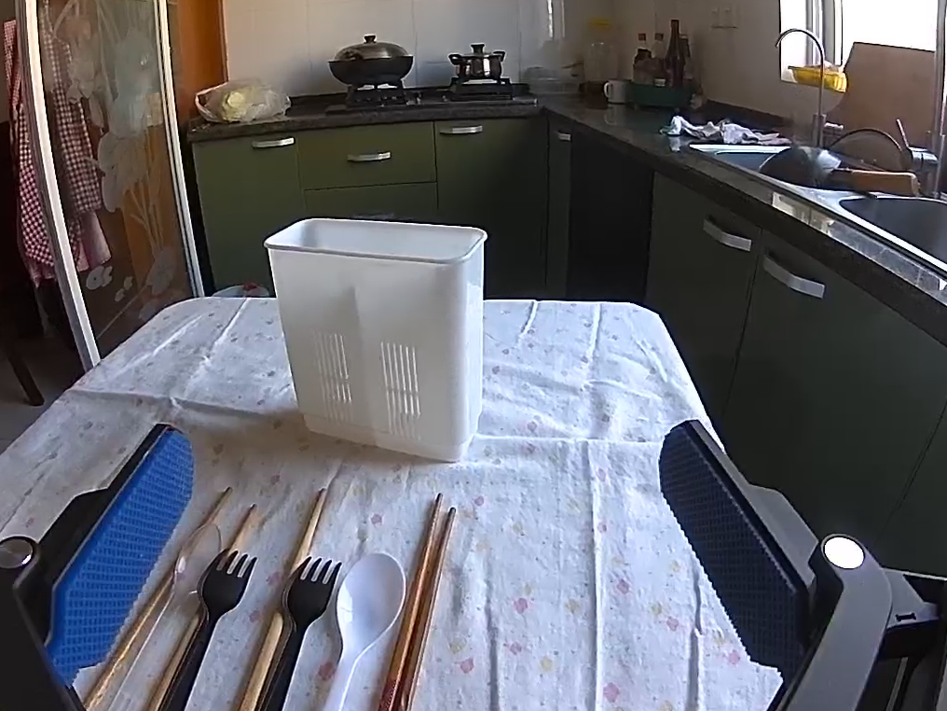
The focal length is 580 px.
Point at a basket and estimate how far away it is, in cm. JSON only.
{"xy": [379, 304], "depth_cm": 36.4}
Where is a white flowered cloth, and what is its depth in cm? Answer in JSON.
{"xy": [592, 692], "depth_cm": 21.9}
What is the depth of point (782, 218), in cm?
66.4
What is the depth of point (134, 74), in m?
1.537
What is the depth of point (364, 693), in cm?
22.9
